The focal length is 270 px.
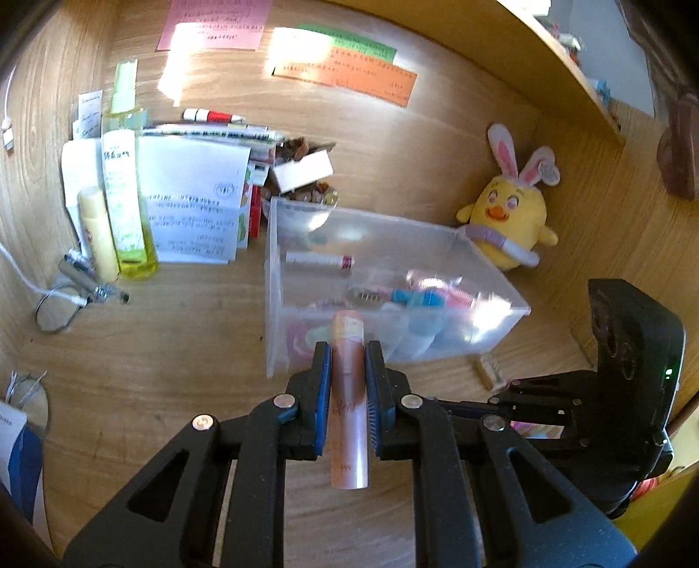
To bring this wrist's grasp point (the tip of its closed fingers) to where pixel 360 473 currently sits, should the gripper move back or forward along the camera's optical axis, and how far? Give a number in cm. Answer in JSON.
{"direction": "back", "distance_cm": 4.0}

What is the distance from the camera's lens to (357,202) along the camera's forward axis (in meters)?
0.44

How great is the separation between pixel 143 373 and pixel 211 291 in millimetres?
111

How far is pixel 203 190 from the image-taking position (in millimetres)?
215

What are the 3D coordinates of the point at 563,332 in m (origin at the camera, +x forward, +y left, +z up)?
(0.362, -0.380, -0.086)

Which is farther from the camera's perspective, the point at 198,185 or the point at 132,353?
the point at 198,185

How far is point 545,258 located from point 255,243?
0.52 m

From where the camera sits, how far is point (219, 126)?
0.23 metres

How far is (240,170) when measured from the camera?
0.21m

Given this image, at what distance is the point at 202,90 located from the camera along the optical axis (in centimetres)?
24.8

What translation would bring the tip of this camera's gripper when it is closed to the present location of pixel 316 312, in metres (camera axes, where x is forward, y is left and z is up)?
(0.029, 0.020, 0.018)

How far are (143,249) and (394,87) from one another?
393mm

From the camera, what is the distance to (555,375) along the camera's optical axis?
5.94 inches

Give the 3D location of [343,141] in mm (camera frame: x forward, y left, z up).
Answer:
(364, 10, 214)

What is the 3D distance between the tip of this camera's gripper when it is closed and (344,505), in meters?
0.11

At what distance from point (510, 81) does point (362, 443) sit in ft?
1.83

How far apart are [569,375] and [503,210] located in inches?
13.31

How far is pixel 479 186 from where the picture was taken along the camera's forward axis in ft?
1.59

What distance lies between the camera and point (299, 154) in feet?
0.93

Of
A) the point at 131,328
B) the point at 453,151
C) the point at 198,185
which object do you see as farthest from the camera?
the point at 453,151

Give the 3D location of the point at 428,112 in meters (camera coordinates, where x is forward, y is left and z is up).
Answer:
(0.361, -0.128, 0.280)

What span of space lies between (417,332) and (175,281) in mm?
240

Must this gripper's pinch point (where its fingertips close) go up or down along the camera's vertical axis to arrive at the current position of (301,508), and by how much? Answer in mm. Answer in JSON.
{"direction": "down", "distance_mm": 106}

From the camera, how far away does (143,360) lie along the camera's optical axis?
0.16 m

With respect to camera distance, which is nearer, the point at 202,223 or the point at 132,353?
the point at 132,353

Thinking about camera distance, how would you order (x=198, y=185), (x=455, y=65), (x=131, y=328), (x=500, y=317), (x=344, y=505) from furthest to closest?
(x=455, y=65)
(x=500, y=317)
(x=198, y=185)
(x=131, y=328)
(x=344, y=505)

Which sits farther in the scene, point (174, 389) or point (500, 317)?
point (500, 317)
